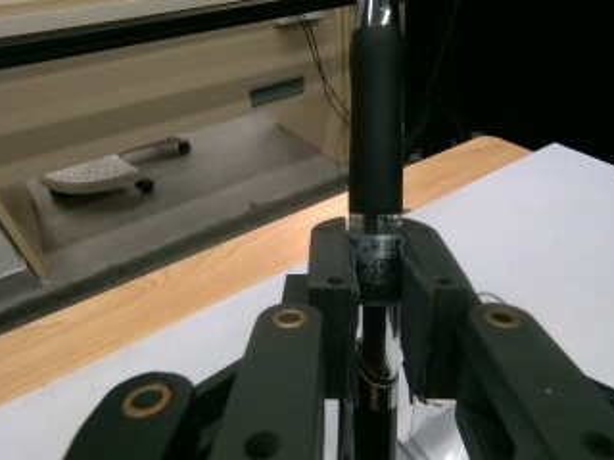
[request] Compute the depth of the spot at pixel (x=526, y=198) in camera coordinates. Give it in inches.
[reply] 17.2
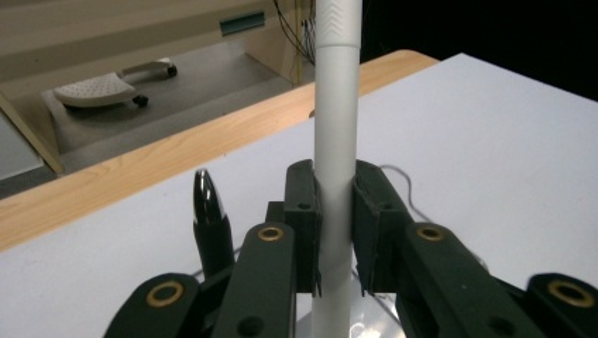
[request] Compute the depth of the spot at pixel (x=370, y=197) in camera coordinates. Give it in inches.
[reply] 3.3
